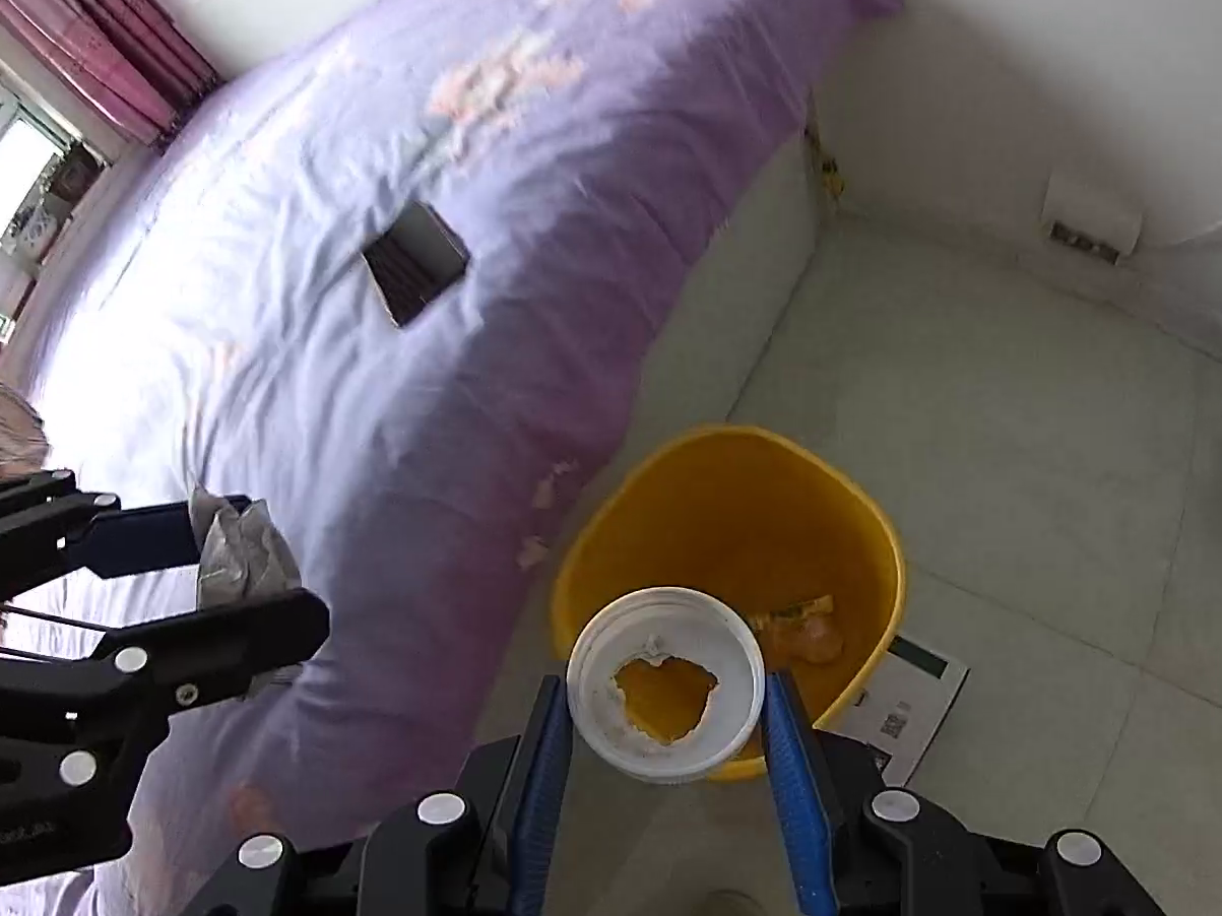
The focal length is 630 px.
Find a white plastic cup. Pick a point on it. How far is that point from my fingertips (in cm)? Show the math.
Where the fingertips would meet: at (678, 704), depth ≈ 12.9 cm
White plastic cup: at (654, 623), depth ≈ 12.7 cm
Ahead = object depth − fingertip depth = 12.7 − 12.9 = -0.2 cm
Right of the fingertips ≈ -0.5 cm
Down from the fingertips ≈ -1.8 cm
Distance = √(ahead² + right² + down²) = √((-0.2)² + (-0.5)² + (-1.8)²) = 1.9 cm
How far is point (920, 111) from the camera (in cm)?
64.7
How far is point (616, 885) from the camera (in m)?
0.69
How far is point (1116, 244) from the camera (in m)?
0.63
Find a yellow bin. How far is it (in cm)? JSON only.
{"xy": [738, 517], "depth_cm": 55.8}
